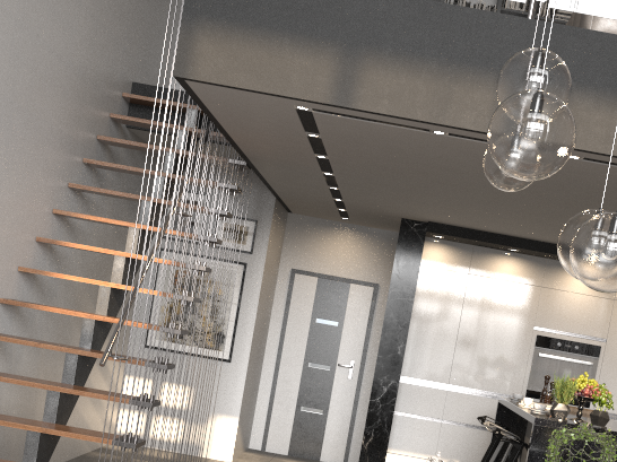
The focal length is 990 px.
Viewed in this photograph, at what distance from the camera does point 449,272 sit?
32.3 ft

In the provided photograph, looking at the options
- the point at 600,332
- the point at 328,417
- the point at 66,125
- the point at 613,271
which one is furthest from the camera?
the point at 328,417

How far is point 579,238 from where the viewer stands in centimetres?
288

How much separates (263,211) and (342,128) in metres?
4.16

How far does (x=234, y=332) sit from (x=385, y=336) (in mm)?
1502

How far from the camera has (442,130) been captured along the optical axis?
17.6 feet

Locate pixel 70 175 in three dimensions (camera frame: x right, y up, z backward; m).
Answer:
(-1.73, 0.38, -7.60)

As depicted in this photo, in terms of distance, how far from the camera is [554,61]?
114 inches

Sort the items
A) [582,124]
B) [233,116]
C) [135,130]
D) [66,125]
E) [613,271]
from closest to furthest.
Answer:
[613,271] < [582,124] < [233,116] < [66,125] < [135,130]

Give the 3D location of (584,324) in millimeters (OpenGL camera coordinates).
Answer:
(2750, -912, -9685)

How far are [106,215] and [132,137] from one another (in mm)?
831

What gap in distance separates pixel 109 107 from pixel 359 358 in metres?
4.08

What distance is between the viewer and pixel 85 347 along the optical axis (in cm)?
646

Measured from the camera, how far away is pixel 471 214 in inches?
330

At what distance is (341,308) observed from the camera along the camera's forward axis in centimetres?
1094

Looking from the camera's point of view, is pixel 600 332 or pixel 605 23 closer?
pixel 605 23

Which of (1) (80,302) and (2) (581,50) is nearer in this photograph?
(2) (581,50)

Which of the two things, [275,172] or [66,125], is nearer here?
[66,125]

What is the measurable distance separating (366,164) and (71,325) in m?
2.82

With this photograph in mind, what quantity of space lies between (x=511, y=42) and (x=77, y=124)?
3611 millimetres

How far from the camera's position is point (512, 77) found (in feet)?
9.57

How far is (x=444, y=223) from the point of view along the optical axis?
9366mm

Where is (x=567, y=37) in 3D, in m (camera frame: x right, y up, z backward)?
(1.33, 0.98, -5.21)
